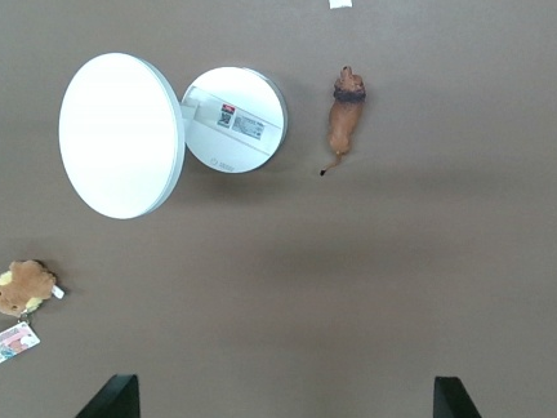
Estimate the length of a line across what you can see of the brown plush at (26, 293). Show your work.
Real size ≈ 5.8 cm
Endpoints: (6, 272), (38, 306)
Apparent size = sqrt((38 - 6)^2 + (306 - 272)^2) = 47 px
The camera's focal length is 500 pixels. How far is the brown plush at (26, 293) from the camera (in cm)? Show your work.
Distance = focal length * real size / apparent size = 500 * 5.8 / 47 = 61.7 cm
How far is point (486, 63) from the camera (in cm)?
55.1
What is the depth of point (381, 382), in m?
0.660
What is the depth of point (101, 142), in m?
0.361
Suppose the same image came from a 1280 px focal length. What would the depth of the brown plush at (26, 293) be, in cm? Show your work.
Distance = focal length * real size / apparent size = 1280 * 5.8 / 47 = 158.0 cm
